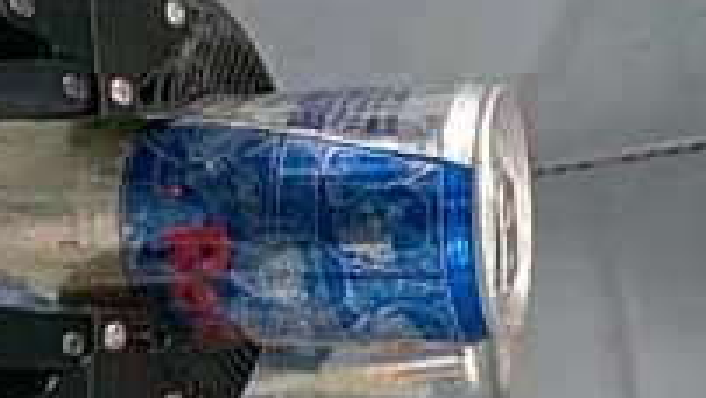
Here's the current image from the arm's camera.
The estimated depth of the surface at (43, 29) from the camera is 5 in.
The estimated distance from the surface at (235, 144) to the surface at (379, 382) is 7 in.
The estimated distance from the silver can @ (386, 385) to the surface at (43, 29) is 8 in.
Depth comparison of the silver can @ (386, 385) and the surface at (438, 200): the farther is the silver can @ (386, 385).
